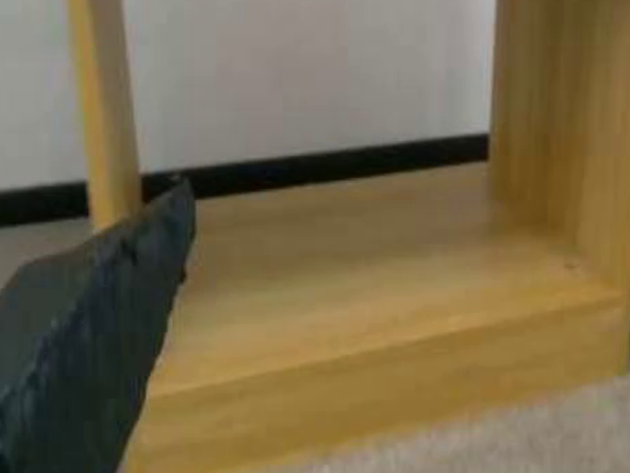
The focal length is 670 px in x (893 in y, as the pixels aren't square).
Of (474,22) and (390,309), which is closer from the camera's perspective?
(390,309)

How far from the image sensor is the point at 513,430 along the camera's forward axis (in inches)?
29.70

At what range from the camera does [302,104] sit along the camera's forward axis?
1.333m

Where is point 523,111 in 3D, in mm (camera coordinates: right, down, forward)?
(314, -143, 974)

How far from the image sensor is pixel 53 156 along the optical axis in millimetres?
1301

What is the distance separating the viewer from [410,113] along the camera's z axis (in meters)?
1.380

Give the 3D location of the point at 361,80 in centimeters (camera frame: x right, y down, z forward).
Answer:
(9.6, -23.6, 134.1)

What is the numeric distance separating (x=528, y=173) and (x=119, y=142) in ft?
1.922

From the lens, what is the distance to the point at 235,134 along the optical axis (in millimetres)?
1326

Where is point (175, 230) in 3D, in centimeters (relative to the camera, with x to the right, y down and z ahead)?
(-2.4, -0.1, 12.1)

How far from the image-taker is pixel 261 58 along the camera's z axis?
129.8 cm

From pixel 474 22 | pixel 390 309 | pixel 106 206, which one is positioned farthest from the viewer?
pixel 474 22

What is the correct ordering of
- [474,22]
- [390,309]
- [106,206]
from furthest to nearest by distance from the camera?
[474,22] > [390,309] > [106,206]

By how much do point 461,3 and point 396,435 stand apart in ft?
2.643

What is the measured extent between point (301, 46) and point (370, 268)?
540 mm

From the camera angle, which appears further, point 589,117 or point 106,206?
point 589,117

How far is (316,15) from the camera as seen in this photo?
1294 mm

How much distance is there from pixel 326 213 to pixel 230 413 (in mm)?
345

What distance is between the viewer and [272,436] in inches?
29.10

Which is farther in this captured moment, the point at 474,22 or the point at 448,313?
the point at 474,22

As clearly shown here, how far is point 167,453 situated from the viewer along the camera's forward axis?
723mm

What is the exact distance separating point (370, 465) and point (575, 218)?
0.373 m

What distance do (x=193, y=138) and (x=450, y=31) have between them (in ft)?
1.764
